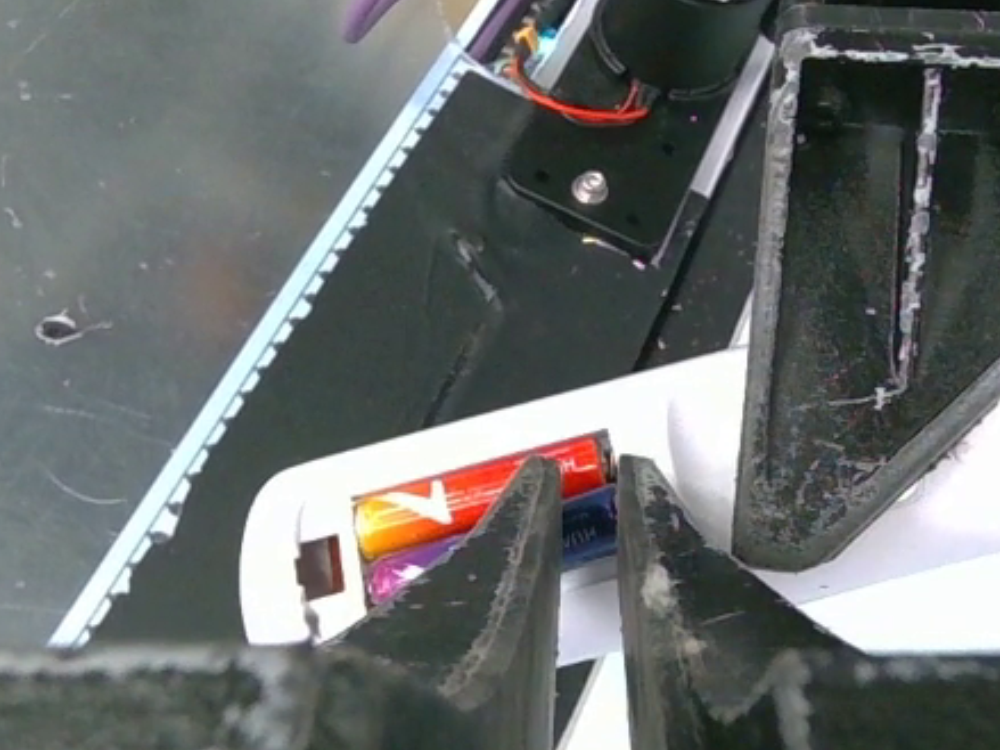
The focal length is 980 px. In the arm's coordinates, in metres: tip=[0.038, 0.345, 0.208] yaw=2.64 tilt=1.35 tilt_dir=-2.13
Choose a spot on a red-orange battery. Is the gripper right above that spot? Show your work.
Red-orange battery: at (424, 509)
Going straight down, the gripper lands at: (466, 673)
Error right in the picture: about -0.024 m
Error up in the picture: about 0.000 m
Picture right, in the arm's axes = (cos(yaw), sin(yaw)) = (cos(2.64), sin(2.64)) = (-0.877, 0.481)
Picture up, in the arm's axes = (-sin(yaw), cos(yaw)) = (-0.481, -0.877)
Move = error right * picture right + error up * picture up = -0.024 * (-0.877, 0.481) + 0.000 * (-0.481, -0.877) = (0.021, -0.012) m
New position = tip + move = (0.038, 0.345) + (0.021, -0.012) = (0.059, 0.333) m
Distance to move = sqrt(0.021^2 + (-0.012)^2) = 0.024 m
Lined up (within 0.02 m)? 0.024 >= 0.02, so no
